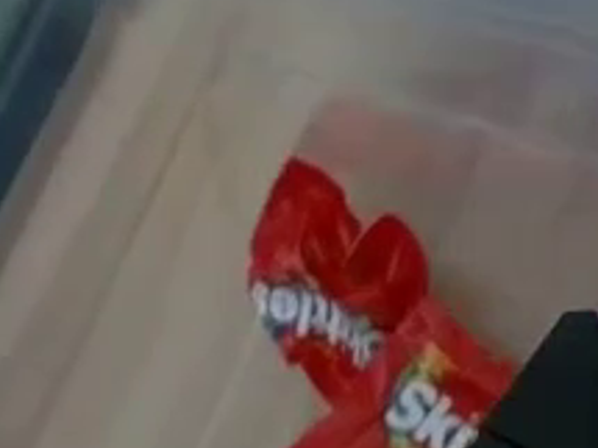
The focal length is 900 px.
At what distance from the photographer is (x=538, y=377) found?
0.273ft

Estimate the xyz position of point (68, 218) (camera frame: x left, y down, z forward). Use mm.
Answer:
(82, -2, 360)

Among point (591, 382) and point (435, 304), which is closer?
point (591, 382)

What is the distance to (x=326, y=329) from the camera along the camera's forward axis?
10.66 inches

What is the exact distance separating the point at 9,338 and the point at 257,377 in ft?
0.345

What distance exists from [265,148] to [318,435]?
0.104m

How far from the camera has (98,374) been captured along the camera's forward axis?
33.2cm

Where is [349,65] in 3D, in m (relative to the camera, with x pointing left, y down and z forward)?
(-0.018, -0.055, 0.316)

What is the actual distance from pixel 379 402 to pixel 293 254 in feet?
0.163

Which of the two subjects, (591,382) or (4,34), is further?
(4,34)

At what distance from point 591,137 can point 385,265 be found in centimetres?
7.4

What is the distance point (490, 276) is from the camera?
10.60 inches

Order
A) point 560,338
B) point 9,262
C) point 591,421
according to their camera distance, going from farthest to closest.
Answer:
1. point 9,262
2. point 560,338
3. point 591,421

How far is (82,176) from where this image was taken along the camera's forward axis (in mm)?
362

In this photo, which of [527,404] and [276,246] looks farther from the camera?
[276,246]

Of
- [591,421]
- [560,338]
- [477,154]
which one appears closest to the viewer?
[591,421]

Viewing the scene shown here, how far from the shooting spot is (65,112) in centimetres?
37.6

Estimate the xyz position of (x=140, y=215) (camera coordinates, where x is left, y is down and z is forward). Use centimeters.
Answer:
(5.4, -0.3, 34.3)

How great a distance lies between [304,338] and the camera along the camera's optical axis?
0.908 ft

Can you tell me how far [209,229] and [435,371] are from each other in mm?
106

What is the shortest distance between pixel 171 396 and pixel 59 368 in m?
0.048

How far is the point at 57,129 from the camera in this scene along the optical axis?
14.77 inches

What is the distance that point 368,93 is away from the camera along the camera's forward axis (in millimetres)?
310
